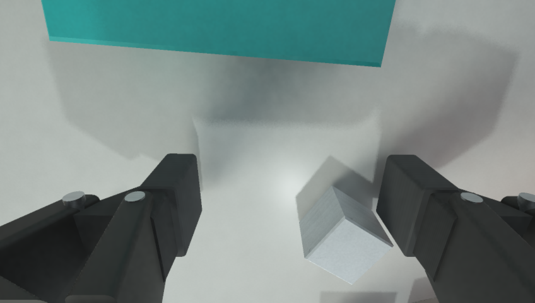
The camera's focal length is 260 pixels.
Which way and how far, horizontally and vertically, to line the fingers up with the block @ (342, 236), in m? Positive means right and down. [0.017, 0.011]
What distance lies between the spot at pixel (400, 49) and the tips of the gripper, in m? 0.060
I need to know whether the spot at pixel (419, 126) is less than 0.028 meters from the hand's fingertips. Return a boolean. False
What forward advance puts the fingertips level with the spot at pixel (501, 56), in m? 0.007
